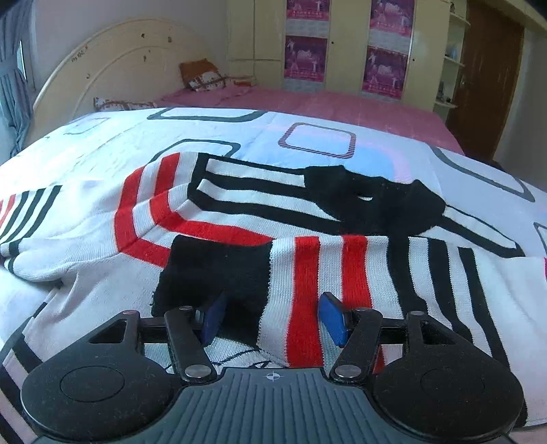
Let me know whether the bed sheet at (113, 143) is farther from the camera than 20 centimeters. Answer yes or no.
Yes
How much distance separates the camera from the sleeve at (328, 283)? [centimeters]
Roughly 16.6 centimeters
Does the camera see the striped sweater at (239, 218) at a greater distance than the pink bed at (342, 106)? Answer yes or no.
No
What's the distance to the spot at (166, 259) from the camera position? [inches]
Roughly 6.9 inches
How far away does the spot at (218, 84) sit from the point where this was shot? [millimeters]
Roughly 1609 millimeters
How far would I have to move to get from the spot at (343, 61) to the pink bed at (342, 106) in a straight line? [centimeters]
Roughly 99.2 centimeters
